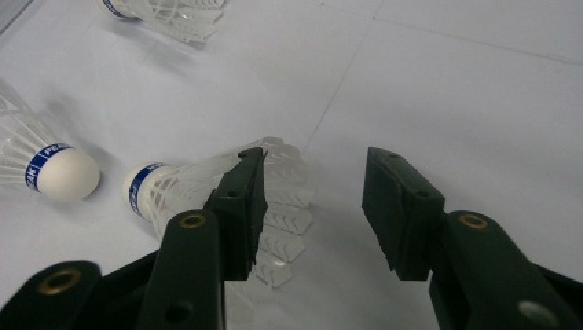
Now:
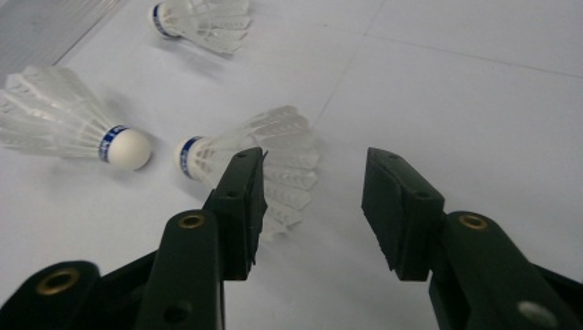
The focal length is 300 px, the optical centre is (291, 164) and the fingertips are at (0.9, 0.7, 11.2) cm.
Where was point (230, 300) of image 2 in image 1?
out of view
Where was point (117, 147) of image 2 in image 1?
[51, 174]
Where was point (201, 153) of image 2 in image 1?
[160, 183]
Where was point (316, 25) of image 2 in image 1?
[311, 3]
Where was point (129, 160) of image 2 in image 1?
[70, 188]
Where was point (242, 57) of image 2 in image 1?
[217, 46]
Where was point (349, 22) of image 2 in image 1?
[354, 0]
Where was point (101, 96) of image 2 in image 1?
[39, 98]
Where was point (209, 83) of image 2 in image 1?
[175, 80]
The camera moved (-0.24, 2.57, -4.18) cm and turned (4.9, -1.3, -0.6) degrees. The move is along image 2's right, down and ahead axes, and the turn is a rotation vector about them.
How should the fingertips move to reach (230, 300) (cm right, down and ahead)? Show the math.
In image 1: out of view, so can't triangulate
Depth ~ 14.9 cm
Right of the camera = (x - centre x) * depth / focal length = (230 - 291) * 14.9 / 300 = -3.0 cm
Down from the camera = (y - centre y) * depth / focal length = (300 - 164) * 14.9 / 300 = 6.8 cm
Offset = (right, down, depth) - fingertips = (-3.0, 6.8, 14.9) - (0.9, 0.7, 11.2) = (-3.9, 6.1, 3.7) cm
If I closed now, would that point be between the fingertips? no
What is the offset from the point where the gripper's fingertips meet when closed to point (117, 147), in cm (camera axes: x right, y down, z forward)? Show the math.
In image 1: (51, 174)
Lens distortion: small
Without the rotation = (51, 174) rotated by (-4.9, 1.3, 0.6) degrees = (60, 197)
Parallax in x = 60 - 117 = -57 px
Pixels from centre = 60 - 291 = -231 px
Depth = (focal length * move right - pixels from centre * move ahead) / parallax = (300 * (-0.24) - (-231) * (-4.18)) / (-57) = (-72 - 965.58) / (-57) = -1037.58 / (-57) = 18.2 cm
Right of the camera = (x - centre x) * depth / focal length = (117 - 291) * 18.2 / 300 = -10.6 cm
Down from the camera = (y - centre y) * depth / focal length = (147 - 164) * 18.2 / 300 = -1.0 cm
Offset = (right, down, depth) - fingertips = (-10.6, -1.0, 18.2) - (0.9, 0.7, 11.2) = (-11.5, -1.7, 7.0) cm
If I closed now, would that point be between the fingertips? no
